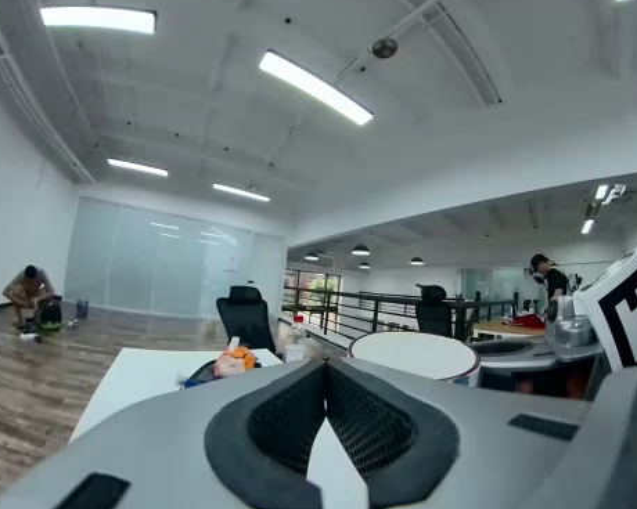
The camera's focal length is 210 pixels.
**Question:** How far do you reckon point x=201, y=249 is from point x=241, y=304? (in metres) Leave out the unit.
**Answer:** 3.58

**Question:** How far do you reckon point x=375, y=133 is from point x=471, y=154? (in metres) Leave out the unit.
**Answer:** 1.69

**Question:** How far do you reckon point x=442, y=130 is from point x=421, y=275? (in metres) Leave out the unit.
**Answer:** 4.55

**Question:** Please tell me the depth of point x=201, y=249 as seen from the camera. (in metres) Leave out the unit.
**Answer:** 4.69

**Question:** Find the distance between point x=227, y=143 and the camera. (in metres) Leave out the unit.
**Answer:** 3.88

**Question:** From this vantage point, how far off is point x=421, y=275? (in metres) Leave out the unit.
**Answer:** 6.02

